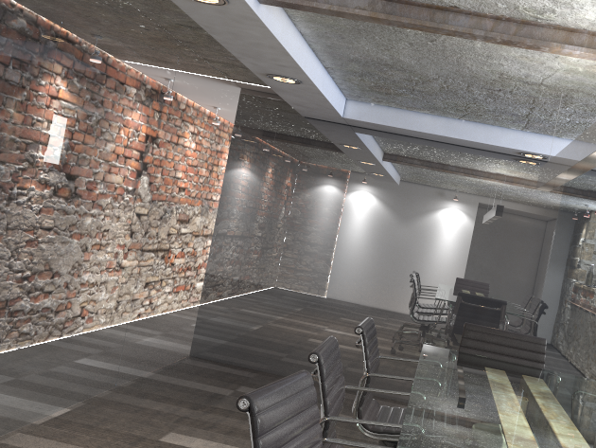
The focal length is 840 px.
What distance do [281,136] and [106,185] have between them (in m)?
2.30

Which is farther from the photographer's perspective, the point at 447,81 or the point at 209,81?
the point at 209,81

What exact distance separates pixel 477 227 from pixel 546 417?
3453 millimetres

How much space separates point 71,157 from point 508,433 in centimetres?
250

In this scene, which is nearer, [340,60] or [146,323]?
[340,60]

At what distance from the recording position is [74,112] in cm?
403

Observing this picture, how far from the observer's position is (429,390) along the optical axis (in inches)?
121

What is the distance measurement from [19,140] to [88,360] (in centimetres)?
159

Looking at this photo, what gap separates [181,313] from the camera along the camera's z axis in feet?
20.5

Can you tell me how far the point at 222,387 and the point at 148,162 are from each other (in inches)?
66.1

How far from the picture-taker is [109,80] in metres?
4.33

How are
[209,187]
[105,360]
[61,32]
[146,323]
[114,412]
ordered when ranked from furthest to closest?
[209,187] → [146,323] → [105,360] → [114,412] → [61,32]

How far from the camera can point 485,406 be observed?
2.95m

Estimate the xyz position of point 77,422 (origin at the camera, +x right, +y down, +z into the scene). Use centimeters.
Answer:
(-112, 101, 435)

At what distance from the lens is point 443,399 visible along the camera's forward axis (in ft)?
9.67

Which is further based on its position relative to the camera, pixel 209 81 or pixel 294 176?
pixel 294 176

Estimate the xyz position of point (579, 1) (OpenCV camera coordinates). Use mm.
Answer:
(956, -756, 2801)

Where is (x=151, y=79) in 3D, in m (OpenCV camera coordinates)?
(-0.83, -0.82, 4.87)

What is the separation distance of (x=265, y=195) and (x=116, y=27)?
2.52 meters

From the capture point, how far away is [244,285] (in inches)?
261

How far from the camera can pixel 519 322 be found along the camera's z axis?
6239mm

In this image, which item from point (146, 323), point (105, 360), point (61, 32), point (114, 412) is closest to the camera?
point (61, 32)

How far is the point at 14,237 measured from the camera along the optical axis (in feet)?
12.2
